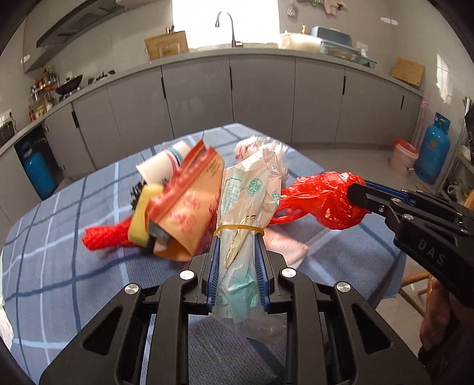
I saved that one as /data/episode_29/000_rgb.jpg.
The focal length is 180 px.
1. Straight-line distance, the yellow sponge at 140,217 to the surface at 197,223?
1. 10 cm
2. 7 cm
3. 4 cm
2
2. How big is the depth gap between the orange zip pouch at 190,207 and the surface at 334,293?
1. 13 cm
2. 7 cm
1
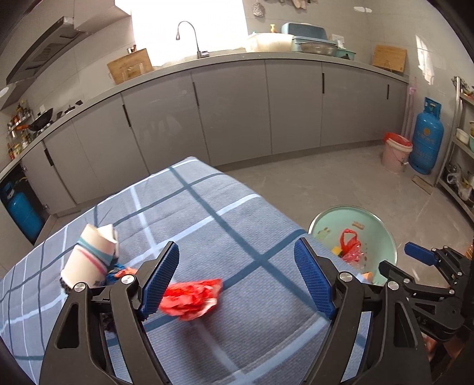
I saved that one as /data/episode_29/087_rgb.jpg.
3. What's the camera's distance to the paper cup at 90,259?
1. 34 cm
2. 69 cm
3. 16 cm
3
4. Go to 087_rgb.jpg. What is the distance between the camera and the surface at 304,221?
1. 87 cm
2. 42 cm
1
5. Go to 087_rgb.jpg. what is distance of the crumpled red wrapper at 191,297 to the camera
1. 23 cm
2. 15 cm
2
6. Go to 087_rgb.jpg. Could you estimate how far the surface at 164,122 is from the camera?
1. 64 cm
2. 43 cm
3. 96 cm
3
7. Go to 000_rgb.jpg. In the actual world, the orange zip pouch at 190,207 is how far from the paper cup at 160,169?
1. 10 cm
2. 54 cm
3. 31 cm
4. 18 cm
1
